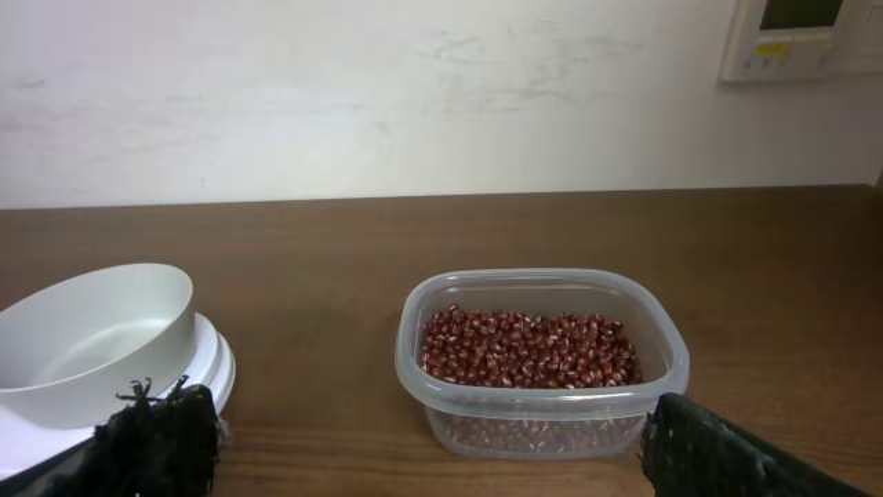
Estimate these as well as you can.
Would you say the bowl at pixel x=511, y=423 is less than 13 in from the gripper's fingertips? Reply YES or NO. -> YES
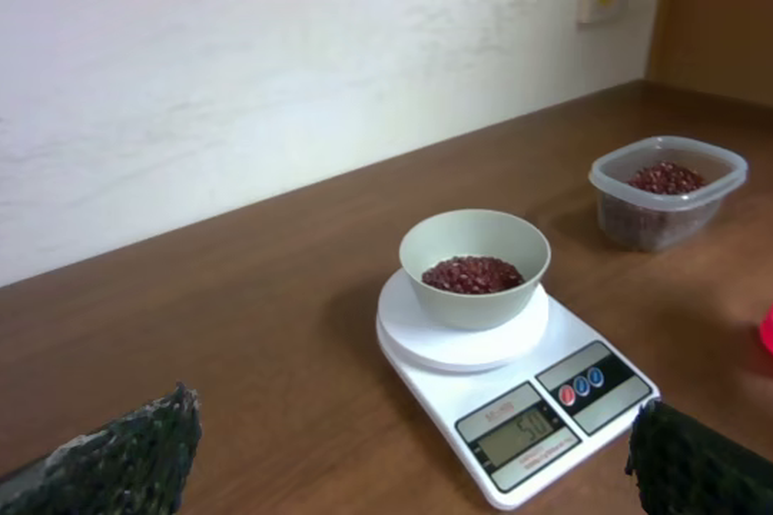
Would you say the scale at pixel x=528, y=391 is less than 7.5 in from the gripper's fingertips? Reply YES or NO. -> NO
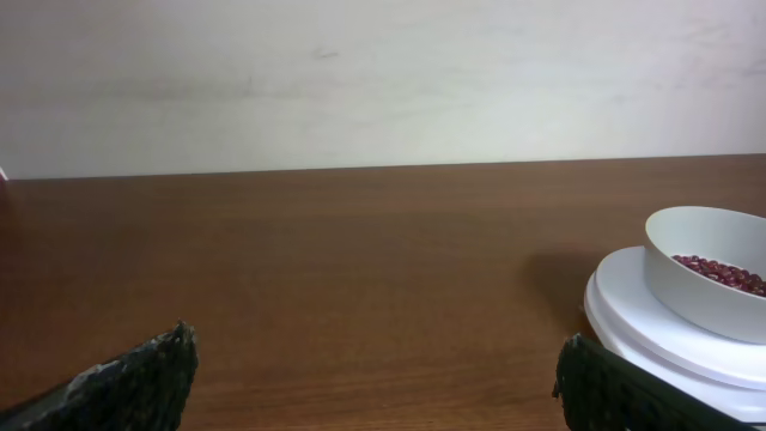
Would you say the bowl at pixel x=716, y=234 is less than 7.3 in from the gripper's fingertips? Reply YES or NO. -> NO
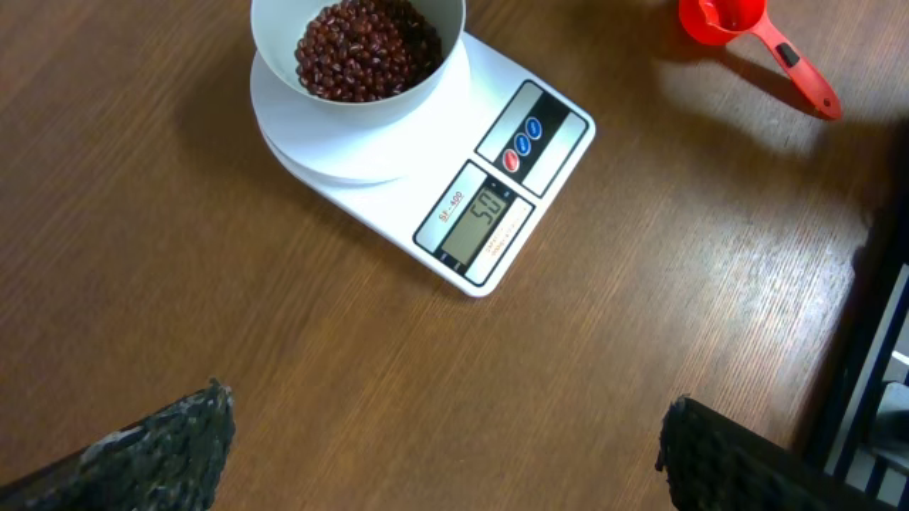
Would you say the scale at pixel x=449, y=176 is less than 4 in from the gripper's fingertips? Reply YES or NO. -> NO
